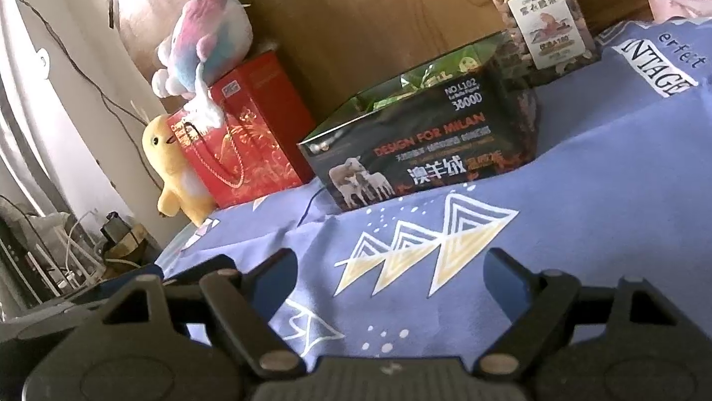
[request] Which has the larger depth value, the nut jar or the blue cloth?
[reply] the nut jar
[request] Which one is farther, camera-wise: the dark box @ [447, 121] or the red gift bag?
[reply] the red gift bag
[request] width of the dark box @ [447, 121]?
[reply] 8.3 inches
